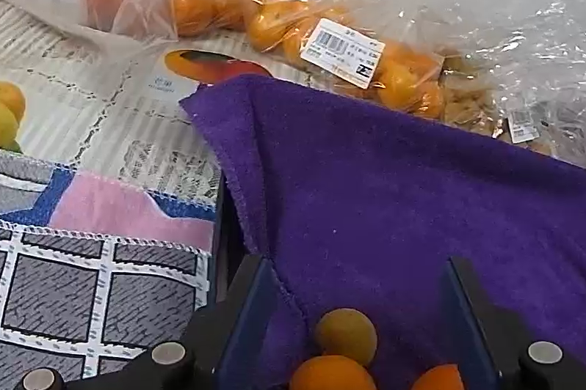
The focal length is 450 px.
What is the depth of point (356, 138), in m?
0.265
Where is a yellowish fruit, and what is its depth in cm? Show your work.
Position in the image: (345, 333)
Edges: (317, 324), (377, 343)
Apparent size = √((377 - 317)² + (343 - 324)²) = 63 px
True size ≈ 2.4 cm
Depth = focal length · true size / apparent size = 450 · 2.4 / 63 = 17.1 cm
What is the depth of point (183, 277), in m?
0.172
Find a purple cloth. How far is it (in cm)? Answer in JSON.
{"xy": [357, 197], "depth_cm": 25.2}
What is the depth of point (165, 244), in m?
0.179
